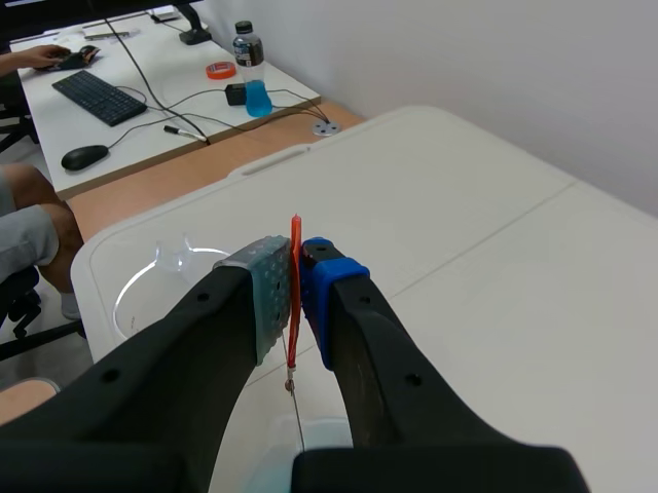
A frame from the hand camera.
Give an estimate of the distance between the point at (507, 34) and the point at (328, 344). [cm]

approx. 67.9 centimetres

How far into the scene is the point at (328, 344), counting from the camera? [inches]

approx. 4.2 inches

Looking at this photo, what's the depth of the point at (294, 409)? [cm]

approx. 31.6 centimetres

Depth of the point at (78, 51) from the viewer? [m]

approx. 1.406 metres

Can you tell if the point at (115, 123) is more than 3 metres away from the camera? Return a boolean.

false

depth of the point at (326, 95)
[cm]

approx. 112.0 centimetres

